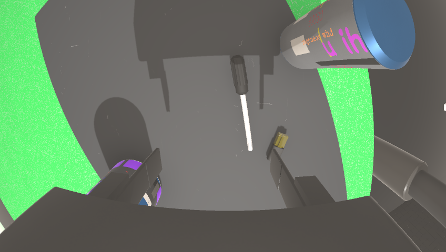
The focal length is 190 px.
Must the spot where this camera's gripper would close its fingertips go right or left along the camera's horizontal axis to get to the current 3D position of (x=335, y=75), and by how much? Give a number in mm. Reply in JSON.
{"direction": "right", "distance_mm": 144}

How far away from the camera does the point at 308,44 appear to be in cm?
12.2

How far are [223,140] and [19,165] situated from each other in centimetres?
45.1

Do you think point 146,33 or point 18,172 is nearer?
point 146,33

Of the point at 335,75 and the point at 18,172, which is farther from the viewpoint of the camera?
the point at 18,172

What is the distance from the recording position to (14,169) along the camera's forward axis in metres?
0.235

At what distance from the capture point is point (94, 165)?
0.225m

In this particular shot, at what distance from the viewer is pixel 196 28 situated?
0.597ft

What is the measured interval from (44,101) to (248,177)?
1.074 ft

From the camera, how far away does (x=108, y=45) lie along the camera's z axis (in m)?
0.183

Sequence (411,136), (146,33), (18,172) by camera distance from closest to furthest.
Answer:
(146,33) → (18,172) → (411,136)

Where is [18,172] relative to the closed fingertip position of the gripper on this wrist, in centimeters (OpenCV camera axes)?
(-45.7, 7.8, 7.8)

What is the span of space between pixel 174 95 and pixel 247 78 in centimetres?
8.1

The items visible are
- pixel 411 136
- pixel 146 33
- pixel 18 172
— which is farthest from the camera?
pixel 411 136

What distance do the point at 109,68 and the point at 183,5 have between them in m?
0.113

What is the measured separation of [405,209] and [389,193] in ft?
1.208

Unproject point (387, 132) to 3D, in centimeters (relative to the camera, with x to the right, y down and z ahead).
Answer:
(104.8, 4.2, 88.0)

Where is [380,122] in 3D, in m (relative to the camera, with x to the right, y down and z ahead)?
(0.944, -0.021, 0.862)

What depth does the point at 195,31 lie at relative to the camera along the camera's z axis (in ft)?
0.601

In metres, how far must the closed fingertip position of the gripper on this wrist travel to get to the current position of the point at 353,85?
0.196

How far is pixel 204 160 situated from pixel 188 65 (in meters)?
0.111

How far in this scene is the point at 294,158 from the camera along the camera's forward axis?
8.76 inches

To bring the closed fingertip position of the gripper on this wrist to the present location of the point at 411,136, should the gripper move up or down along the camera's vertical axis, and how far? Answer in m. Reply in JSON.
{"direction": "down", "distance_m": 0.050}

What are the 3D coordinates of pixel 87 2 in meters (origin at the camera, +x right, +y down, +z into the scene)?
(-0.178, -0.163, 0.165)

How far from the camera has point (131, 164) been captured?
20.6cm

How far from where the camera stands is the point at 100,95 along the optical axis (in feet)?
0.653
